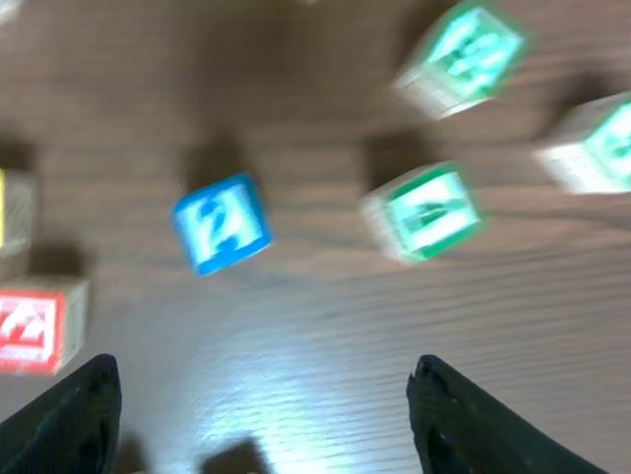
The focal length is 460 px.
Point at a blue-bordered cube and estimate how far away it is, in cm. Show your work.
Location: (219, 213)
Endpoints: (182, 241), (263, 207)
Size in pixels = √((263 - 182)² + (241 - 207)²) = 88 px
True size ≈ 3.4 cm
Distance from the camera = focal length · true size / size in pixels = 460 · 3.4 / 88 = 17.8 cm
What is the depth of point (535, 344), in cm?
21.6
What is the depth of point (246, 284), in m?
0.210
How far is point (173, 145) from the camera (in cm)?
20.6
